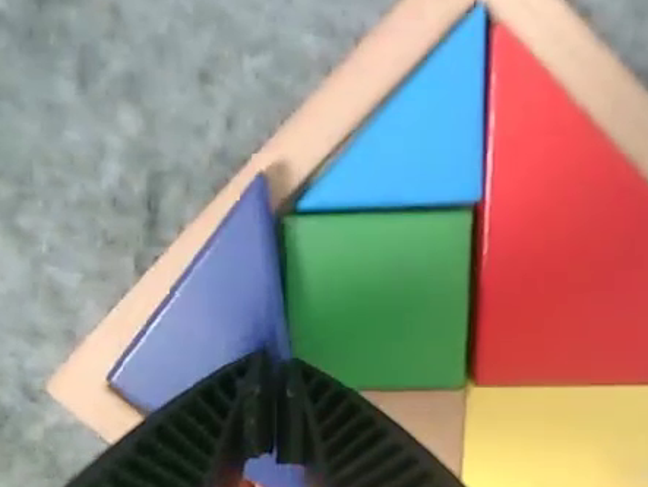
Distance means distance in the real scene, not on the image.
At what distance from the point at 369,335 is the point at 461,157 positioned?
3.8cm

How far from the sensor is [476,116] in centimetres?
12.1

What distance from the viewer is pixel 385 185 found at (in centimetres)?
12.4

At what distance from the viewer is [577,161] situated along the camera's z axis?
0.12 meters

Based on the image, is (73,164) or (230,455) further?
(73,164)

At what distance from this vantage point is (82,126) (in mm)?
129

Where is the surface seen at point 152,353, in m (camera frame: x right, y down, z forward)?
(-0.034, 0.022, 0.131)

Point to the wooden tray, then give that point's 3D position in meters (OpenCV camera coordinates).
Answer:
(354, 94), at (0.006, -0.027, 0.120)

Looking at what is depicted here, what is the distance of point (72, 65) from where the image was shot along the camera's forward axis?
12.7 cm

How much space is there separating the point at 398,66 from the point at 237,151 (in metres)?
0.04

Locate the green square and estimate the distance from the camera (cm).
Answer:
(375, 294), 12.6 cm

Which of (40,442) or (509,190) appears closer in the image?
(509,190)

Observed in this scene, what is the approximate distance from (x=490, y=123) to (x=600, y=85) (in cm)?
2.0

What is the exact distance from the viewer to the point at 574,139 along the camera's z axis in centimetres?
12.1

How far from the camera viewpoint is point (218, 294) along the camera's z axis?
12.8 centimetres

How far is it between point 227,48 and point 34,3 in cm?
3.6

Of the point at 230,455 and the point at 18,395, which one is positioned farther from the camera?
the point at 18,395

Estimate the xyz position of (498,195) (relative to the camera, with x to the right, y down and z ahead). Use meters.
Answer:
(0.032, -0.009, 0.123)

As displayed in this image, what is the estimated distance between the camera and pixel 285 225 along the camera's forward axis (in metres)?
0.12
